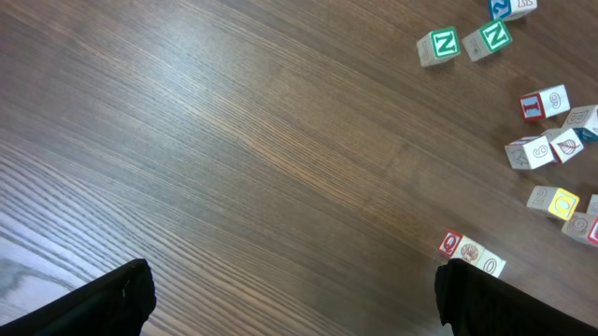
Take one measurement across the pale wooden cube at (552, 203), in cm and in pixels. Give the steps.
Physical size ≈ 3.2 cm
Edges: (548, 215), (558, 188)
Size in the image = √((558 - 548)² + (215 - 188)²) = 29 px
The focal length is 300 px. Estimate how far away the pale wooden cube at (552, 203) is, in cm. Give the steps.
Distance = focal length × physical size / size in the image = 300 × 3.2 / 29 = 33.1 cm
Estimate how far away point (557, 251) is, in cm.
37.2
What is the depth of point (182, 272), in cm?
33.5
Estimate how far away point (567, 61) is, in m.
0.366
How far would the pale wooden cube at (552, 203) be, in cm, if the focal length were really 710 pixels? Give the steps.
Distance = focal length × physical size / size in the image = 710 × 3.2 / 29 = 78.3 cm
